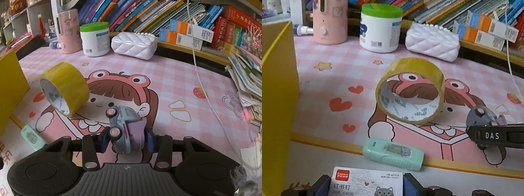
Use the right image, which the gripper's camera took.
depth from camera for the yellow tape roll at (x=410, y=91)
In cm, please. about 35 cm
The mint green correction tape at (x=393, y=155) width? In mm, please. about 26 mm
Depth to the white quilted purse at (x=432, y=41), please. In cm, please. about 42 cm
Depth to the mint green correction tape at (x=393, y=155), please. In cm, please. about 22 cm
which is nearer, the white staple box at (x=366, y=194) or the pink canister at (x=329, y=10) the white staple box
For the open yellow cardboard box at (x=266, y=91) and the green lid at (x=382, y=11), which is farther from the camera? the green lid
